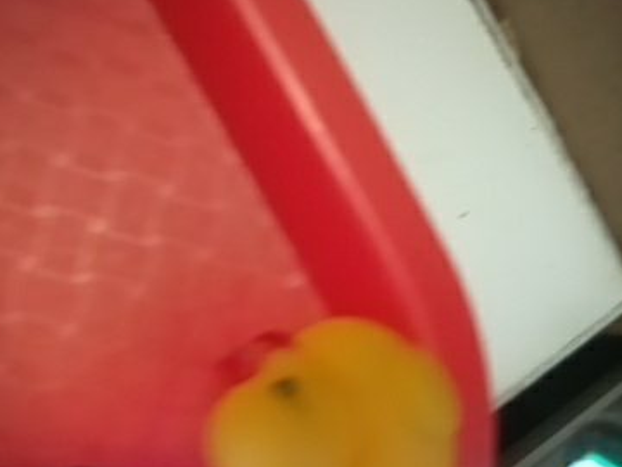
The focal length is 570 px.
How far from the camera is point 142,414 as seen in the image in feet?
0.277

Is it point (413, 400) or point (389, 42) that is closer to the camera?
point (413, 400)

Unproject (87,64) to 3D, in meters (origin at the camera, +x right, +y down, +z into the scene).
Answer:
(-0.034, -0.026, 0.092)

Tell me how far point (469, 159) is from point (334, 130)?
0.131 feet

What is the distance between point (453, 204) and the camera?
0.358ft

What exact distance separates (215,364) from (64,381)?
0.071 feet

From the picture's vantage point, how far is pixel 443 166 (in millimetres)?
110

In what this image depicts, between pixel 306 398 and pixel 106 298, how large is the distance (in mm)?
38

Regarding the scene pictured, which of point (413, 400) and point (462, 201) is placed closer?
point (413, 400)

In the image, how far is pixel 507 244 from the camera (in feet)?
0.362

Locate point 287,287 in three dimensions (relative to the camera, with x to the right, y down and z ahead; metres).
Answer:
(-0.004, 0.009, 0.093)

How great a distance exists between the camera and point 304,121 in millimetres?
83

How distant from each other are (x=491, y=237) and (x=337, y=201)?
0.041 meters

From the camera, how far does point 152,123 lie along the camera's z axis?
0.303ft

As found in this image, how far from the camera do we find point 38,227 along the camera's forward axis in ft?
0.281

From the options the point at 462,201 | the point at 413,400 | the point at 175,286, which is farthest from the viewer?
the point at 462,201

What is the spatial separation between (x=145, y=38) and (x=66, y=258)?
0.120 ft

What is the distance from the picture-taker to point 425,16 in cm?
11.4

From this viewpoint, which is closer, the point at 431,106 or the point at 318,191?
the point at 318,191

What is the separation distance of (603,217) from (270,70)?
0.076m

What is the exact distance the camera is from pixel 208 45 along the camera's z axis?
0.295 feet

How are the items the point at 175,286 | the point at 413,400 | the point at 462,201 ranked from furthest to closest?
the point at 462,201 > the point at 175,286 > the point at 413,400

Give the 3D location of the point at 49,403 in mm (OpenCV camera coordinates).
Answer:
(-38, 24, 82)
